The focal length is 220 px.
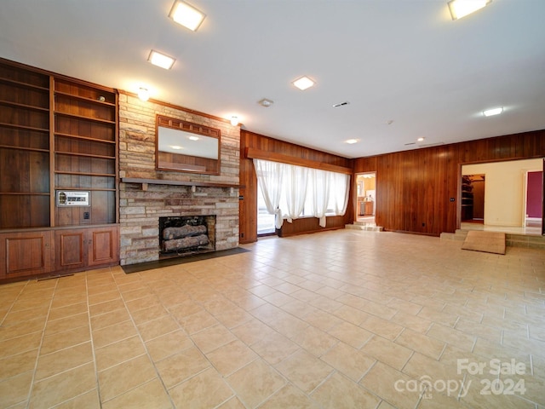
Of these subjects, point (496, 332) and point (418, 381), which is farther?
point (496, 332)

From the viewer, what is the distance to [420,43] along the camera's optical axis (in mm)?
2455

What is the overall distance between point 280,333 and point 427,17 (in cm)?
325

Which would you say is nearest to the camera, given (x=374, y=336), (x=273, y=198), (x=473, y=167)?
(x=374, y=336)

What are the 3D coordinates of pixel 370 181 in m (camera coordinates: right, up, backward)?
(6.27, 1.50, -14.09)

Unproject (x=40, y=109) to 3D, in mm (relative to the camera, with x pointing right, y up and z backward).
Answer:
(-3335, 1365, -3150)

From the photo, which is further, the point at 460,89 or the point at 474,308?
the point at 460,89

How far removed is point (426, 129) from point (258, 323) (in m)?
5.91

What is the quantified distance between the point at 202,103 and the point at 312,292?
148 inches

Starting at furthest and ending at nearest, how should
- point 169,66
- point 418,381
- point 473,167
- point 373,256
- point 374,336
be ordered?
point 473,167 → point 373,256 → point 169,66 → point 374,336 → point 418,381

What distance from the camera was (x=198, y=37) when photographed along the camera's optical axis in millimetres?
2451

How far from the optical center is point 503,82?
320 centimetres

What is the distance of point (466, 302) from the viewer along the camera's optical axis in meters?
2.44

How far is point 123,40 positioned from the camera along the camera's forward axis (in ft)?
8.25

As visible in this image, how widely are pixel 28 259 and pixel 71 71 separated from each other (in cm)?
272

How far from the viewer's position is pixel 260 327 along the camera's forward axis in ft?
6.47

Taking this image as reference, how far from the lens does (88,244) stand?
3.43 m

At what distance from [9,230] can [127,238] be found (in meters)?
1.32

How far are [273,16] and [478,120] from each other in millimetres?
5118

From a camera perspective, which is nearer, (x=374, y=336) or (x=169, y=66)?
(x=374, y=336)

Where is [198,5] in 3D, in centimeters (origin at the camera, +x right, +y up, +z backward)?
(-69, 185, -204)

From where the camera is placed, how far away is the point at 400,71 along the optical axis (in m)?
2.98

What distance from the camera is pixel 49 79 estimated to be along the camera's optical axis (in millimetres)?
3246
